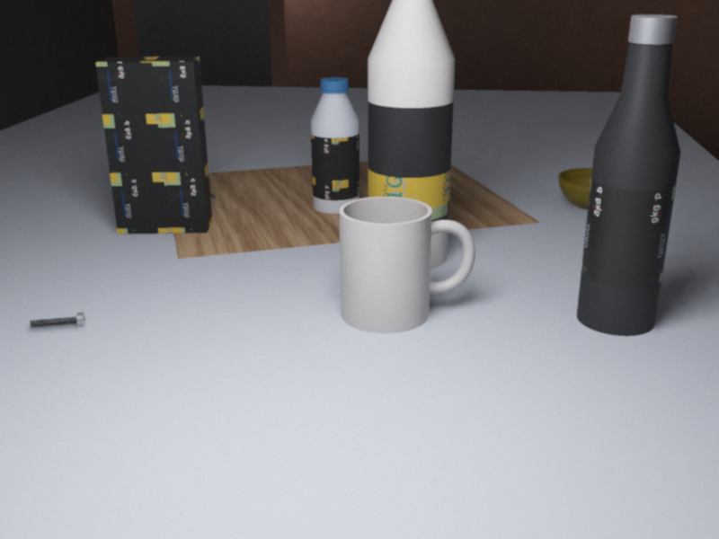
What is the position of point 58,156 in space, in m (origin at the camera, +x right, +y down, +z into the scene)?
(-0.433, -0.162, 1.138)

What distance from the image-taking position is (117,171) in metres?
0.798

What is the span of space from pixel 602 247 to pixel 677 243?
24.5 centimetres

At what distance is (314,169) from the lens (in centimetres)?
88.2

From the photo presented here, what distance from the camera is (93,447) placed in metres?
0.472

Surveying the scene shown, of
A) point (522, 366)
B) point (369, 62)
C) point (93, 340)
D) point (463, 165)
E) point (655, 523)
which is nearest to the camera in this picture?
point (655, 523)

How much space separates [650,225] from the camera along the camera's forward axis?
571 mm

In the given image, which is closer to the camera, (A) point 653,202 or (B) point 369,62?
(A) point 653,202

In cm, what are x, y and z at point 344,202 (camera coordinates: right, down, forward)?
(-1.7, -7.5, 88.3)

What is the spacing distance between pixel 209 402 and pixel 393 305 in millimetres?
161

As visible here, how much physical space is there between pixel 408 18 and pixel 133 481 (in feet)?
1.398

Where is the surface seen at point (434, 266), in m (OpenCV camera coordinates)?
(0.070, -0.003, 0.733)

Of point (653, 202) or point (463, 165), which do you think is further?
point (463, 165)

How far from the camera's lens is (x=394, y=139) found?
0.684 m

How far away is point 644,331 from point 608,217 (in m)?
0.097

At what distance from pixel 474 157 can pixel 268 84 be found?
5.938 ft

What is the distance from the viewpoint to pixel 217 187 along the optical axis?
3.234 feet

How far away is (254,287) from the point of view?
695 mm

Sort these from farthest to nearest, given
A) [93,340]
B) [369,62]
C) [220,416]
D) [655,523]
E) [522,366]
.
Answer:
[369,62]
[93,340]
[522,366]
[220,416]
[655,523]

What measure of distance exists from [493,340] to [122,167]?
16.68 inches

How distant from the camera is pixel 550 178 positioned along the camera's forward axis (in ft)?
3.340

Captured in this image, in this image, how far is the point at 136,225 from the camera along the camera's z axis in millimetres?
820

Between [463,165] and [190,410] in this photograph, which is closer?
[190,410]
